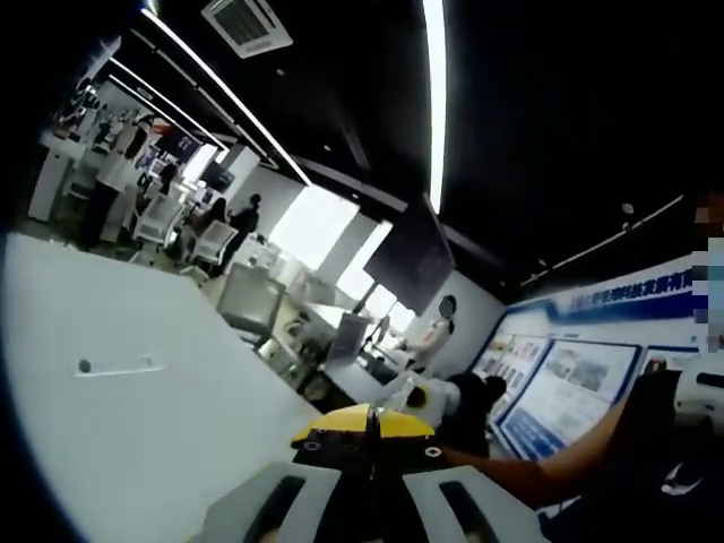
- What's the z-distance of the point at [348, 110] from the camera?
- 232.4 cm
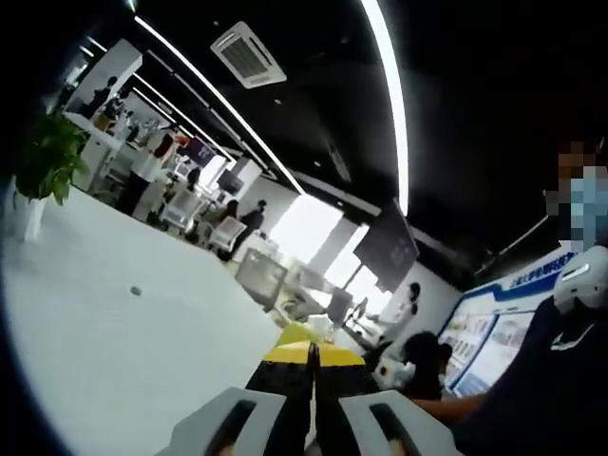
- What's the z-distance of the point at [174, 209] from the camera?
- 214.5 cm
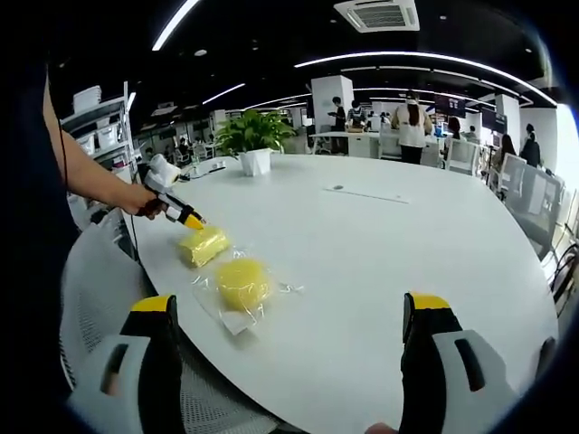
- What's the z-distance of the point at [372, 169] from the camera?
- 82.3 cm
